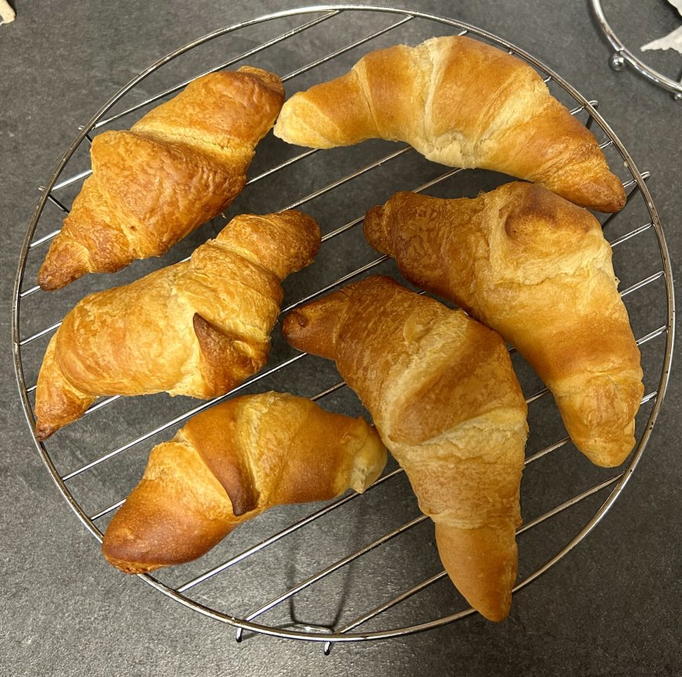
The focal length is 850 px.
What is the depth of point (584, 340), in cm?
36.5
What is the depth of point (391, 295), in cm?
38.1
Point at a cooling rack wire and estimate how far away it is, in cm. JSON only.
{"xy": [337, 193], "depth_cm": 45.7}
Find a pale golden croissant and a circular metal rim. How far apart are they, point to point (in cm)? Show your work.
Pale golden croissant: at (457, 116), depth ≈ 38.3 cm
Circular metal rim: at (618, 479), depth ≈ 41.2 cm
Difference across the image ≈ 18.8 cm
Depth difference = 41.2 − 38.3 = 2.9 cm
Distance = √(difference across the image² + depth difference²) = √(18.8² + 2.9²) = 19.0 cm
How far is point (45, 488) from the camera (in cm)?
45.4
